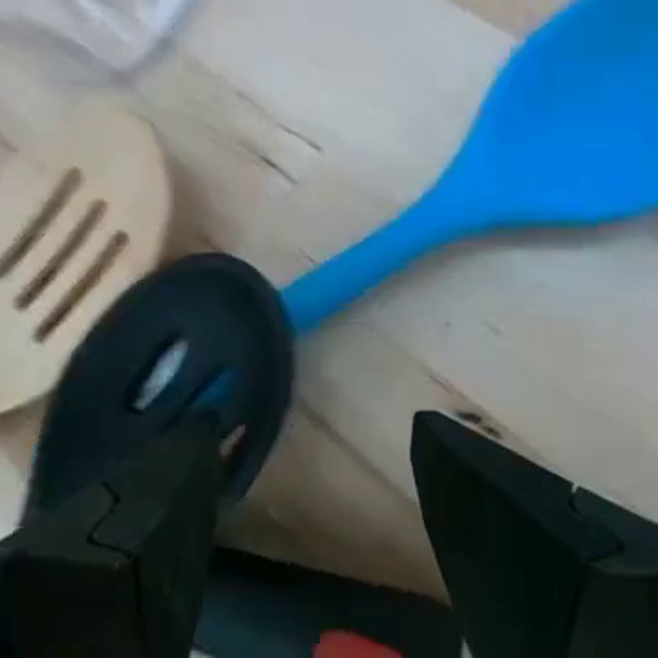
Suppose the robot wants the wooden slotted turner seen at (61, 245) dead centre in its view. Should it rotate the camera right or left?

Left.

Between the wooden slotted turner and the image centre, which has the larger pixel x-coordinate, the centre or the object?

The centre.

